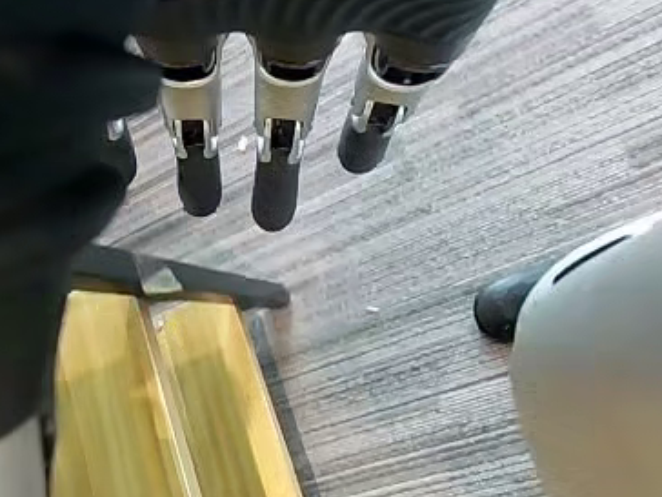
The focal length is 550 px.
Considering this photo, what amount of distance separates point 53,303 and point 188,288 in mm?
371

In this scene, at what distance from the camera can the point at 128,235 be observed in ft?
2.243

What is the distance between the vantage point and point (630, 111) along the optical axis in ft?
1.790

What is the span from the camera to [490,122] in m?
0.575

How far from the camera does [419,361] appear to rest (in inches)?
22.61

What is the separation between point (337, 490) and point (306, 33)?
0.570m

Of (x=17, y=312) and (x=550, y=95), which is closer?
(x=17, y=312)

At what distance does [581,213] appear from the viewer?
0.549m

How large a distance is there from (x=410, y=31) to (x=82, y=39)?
6.6cm

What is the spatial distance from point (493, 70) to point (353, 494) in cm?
44.9

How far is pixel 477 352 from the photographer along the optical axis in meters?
0.562

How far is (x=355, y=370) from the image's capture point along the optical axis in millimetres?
589

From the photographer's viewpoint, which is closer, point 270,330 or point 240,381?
point 240,381

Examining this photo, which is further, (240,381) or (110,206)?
(240,381)

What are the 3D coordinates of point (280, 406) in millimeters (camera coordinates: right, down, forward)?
(-56, 172, 605)

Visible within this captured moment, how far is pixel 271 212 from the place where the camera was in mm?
196

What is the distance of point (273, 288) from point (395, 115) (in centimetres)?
43.9

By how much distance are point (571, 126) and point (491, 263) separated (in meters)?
0.146

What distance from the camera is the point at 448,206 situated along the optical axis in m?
0.578

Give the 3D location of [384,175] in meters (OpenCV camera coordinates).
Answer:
(0.055, -0.078, 0.598)

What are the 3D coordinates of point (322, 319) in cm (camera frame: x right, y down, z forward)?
(-1.0, 7.6, 60.2)

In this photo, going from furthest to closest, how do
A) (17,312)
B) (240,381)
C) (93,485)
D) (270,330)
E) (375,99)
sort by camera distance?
(270,330)
(240,381)
(93,485)
(375,99)
(17,312)

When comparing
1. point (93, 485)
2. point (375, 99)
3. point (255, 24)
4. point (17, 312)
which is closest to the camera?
point (17, 312)
